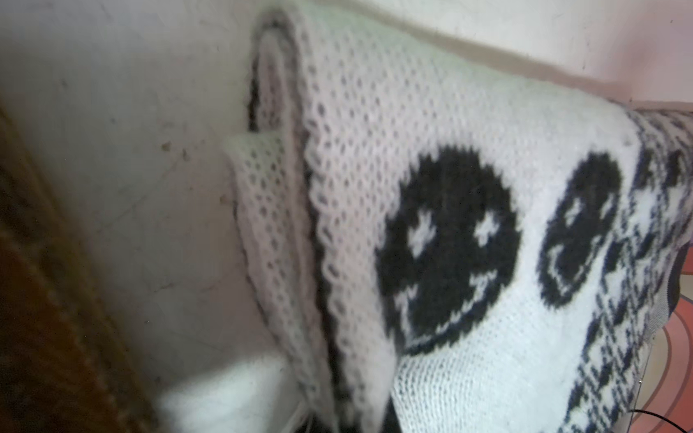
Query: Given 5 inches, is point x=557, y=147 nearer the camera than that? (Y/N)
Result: Y
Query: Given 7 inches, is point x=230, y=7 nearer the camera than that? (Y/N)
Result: Y
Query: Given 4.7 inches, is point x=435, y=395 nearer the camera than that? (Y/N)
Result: Y
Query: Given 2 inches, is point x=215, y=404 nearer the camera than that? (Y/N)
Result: N
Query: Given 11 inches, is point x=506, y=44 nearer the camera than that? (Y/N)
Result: Y
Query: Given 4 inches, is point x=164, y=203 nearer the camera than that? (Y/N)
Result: Y
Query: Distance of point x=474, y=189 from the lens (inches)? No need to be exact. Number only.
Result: 3
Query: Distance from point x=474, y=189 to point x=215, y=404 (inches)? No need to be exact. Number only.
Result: 4
